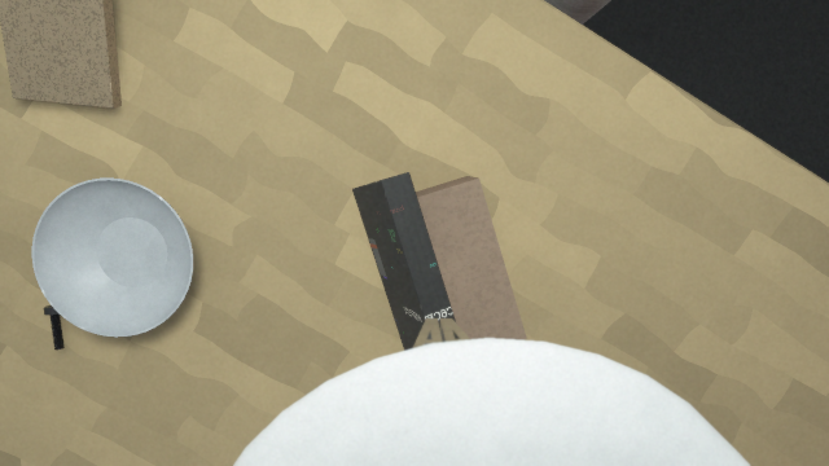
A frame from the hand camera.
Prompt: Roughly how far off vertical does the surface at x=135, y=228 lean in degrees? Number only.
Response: 90

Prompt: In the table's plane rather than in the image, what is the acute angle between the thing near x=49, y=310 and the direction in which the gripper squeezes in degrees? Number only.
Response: 87

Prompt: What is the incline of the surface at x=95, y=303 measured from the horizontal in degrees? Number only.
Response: 40

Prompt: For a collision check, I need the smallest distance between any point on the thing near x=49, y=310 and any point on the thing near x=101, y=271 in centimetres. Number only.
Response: 1.7

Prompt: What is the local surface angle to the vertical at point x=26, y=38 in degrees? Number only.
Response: 75

